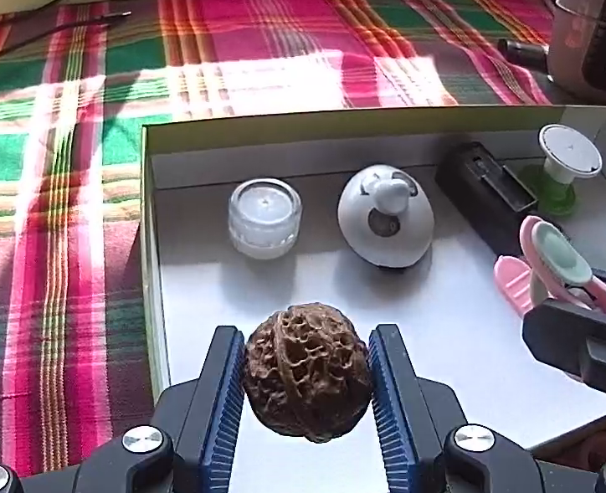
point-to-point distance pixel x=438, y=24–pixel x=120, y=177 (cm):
26.7
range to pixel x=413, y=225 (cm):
19.4
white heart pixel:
not in this picture
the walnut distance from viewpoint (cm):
10.4
